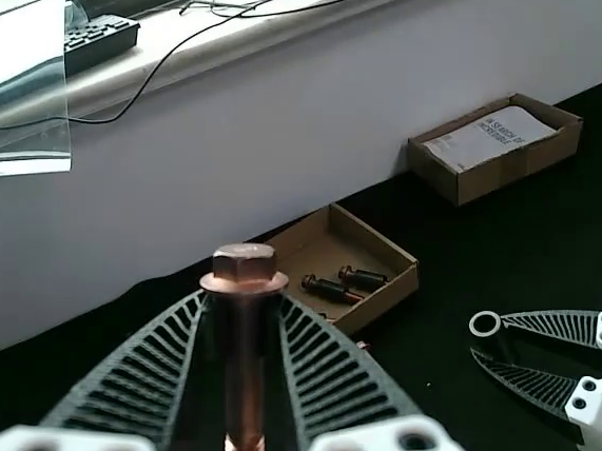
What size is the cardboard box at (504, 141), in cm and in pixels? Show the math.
Actual size ~ 19.7 cm
Edges: (423, 178), (568, 112)
Apparent size = sqrt((568 - 423)**2 + (178 - 112)**2) = 159 px
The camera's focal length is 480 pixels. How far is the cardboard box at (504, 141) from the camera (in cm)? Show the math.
Depth = focal length * actual size / apparent size = 480 * 19.7 / 159 = 59.5 cm
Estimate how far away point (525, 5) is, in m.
0.572
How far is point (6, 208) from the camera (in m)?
0.475
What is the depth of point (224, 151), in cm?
54.0
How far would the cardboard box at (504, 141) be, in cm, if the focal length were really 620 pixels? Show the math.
Depth = focal length * actual size / apparent size = 620 * 19.7 / 159 = 76.8 cm
